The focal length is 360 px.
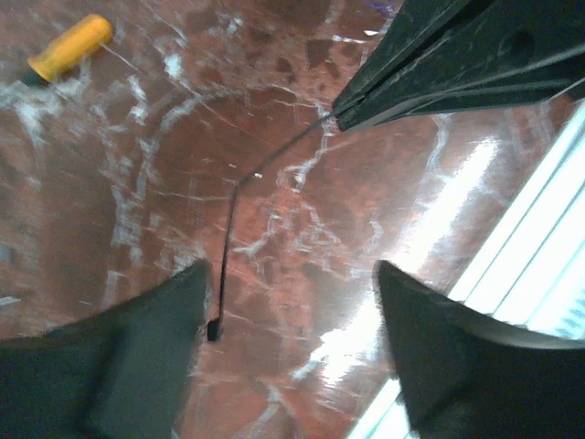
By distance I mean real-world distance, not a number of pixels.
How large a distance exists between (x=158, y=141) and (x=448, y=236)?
27.8cm

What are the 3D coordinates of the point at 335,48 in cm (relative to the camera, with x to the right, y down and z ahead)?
(3.8, -15.3, 31.6)

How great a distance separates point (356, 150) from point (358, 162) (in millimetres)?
11

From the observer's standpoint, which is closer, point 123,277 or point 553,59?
point 553,59

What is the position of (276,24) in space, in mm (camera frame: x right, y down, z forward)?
(-15, -174, 315)

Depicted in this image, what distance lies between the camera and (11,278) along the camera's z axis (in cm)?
32.9

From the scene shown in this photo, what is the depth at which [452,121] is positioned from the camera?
1.052 feet

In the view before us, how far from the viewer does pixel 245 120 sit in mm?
320

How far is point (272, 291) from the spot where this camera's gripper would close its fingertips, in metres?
0.19

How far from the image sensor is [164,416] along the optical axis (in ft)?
0.32

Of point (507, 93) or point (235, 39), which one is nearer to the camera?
point (507, 93)

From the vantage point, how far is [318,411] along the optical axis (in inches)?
13.34

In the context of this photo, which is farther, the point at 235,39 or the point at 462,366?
the point at 235,39

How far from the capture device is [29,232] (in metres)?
0.33

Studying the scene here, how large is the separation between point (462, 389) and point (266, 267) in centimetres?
26.3

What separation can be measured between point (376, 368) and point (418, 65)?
0.30 m

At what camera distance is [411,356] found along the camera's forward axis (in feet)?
0.35

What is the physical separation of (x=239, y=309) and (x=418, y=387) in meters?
0.25

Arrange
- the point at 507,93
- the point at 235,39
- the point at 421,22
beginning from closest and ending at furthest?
the point at 421,22 < the point at 507,93 < the point at 235,39

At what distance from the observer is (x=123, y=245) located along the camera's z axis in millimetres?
327

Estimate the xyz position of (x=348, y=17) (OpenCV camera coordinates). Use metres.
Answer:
(0.049, -0.180, 0.315)

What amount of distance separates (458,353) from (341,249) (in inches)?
9.97

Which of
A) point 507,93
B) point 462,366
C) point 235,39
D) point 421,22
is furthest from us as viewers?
point 235,39

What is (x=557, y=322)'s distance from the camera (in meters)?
0.33

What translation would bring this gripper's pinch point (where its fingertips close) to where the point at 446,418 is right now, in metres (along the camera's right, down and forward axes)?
(0.042, 0.028, -0.068)

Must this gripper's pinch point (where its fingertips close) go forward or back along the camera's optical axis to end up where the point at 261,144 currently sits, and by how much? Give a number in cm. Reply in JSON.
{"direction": "forward", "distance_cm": 17.2}

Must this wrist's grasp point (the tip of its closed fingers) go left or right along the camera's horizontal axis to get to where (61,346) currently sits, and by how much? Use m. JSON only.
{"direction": "left", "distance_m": 0.032}
